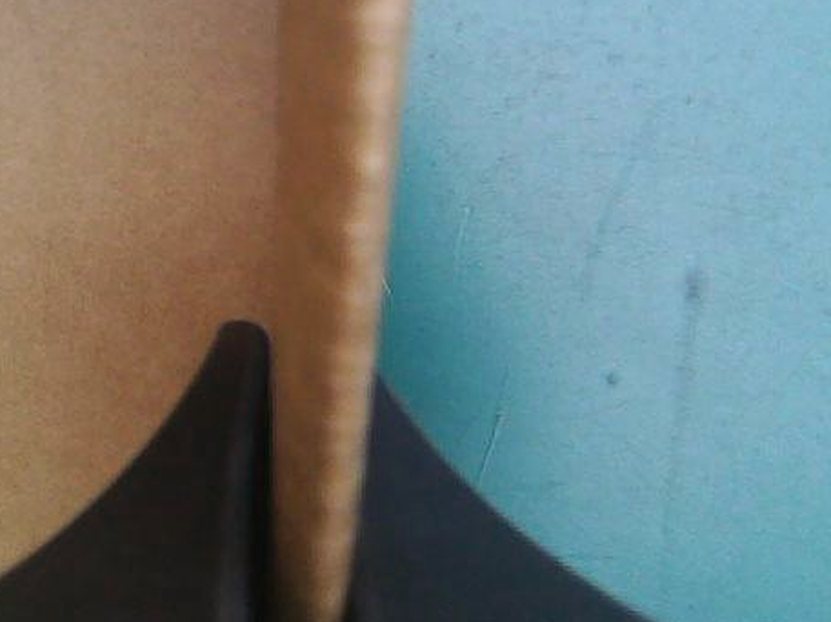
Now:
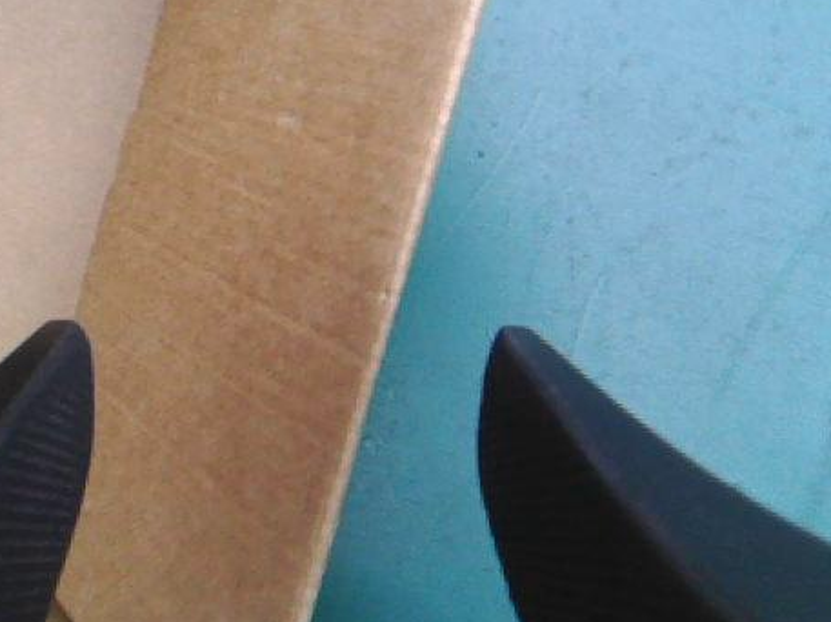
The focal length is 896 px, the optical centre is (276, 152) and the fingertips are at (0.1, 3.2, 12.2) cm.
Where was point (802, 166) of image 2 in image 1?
[620, 87]
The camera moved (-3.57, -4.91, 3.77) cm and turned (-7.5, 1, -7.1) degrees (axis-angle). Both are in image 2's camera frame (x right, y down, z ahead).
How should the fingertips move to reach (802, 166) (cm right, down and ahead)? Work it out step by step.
In image 1: (620, 87)
Lens distortion: small
Without the rotation = (620, 87) rotated by (7.5, -1, 7.1) degrees = (620, 11)
Parallax in x = 620 − 802 = -182 px
Pixels from centre = 620 − 276 = 344 px
Depth = (focal length × move right − pixels from centre × move ahead) ÷ parallax = (896 × (-3.57) − 344 × 3.77) ÷ (-182) = (-3198.72 − 1296.88) ÷ (-182) = -4495.6 ÷ (-182) = 24.7 cm
Right of the camera ≈ 14.3 cm
Down from the camera ≈ 0.4 cm
Offset = (right, down, depth) − fingertips = (14.3, 0.4, 24.7) − (0.1, 3.2, 12.2) = (14.2, -2.8, 12.5) cm
Between the fingers? no
